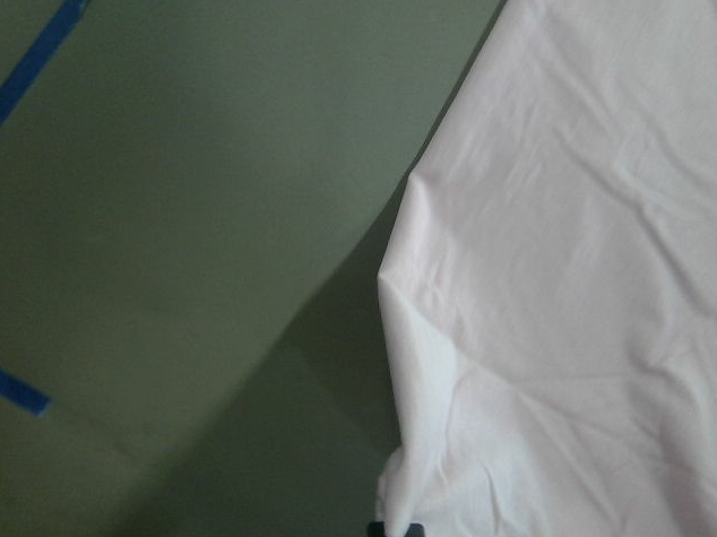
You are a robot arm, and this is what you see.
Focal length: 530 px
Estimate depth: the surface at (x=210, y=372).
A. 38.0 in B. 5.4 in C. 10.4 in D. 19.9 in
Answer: C.
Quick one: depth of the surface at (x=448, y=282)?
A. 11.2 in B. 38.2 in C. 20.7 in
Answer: A.
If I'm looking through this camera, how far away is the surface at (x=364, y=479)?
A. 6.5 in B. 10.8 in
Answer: B.
